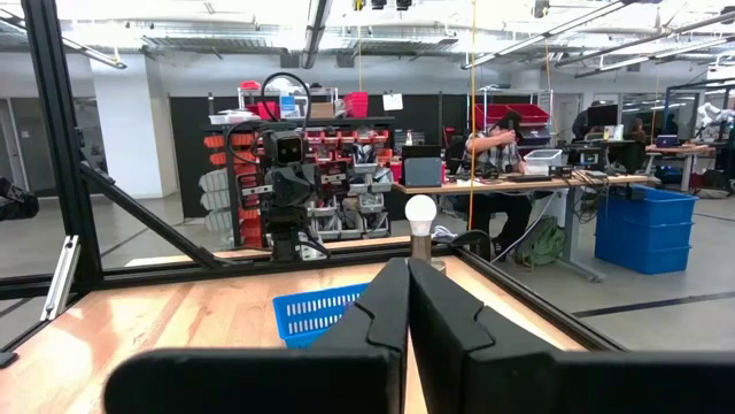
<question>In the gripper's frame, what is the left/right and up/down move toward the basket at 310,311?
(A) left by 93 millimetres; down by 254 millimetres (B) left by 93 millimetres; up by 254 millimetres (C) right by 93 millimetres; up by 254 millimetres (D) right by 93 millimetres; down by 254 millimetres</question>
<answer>A</answer>
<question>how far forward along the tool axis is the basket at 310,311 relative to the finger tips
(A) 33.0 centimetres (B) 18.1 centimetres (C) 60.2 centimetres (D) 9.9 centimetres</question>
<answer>A</answer>
